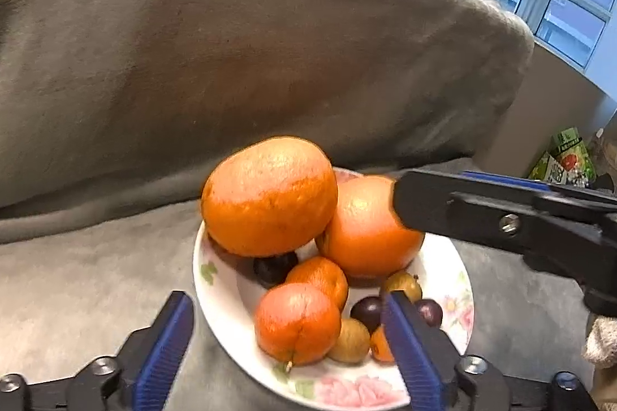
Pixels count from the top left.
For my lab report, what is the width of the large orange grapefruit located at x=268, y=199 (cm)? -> 6.8 centimeters.
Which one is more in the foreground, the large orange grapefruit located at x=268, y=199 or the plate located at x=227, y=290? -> The large orange grapefruit.
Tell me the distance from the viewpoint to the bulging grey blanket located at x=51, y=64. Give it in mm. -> 134 millimeters.
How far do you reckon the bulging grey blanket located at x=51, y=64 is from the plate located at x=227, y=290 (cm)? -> 15.2 centimeters.
